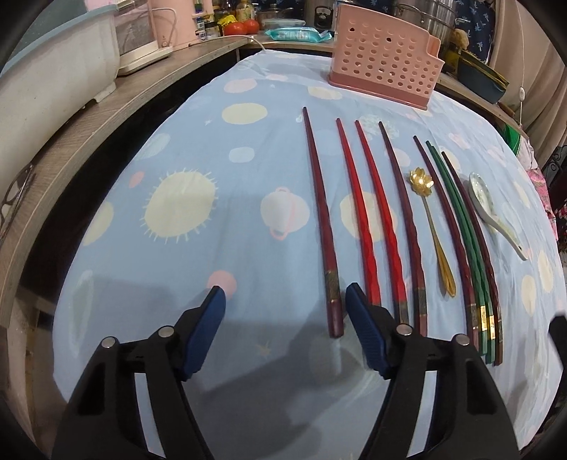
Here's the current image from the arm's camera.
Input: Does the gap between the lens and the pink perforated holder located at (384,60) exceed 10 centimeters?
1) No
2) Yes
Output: 2
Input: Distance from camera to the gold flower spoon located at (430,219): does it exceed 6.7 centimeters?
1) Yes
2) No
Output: 1
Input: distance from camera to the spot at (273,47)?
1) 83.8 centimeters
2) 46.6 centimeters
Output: 2
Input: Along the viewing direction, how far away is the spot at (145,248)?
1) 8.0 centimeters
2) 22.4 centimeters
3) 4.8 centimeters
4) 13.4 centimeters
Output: 4
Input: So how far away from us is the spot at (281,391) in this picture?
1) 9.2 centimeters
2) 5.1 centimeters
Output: 1
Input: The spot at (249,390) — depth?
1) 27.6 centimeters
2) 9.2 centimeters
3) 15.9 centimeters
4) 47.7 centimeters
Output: 2
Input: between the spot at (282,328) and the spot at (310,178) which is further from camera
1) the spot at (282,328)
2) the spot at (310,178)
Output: 2
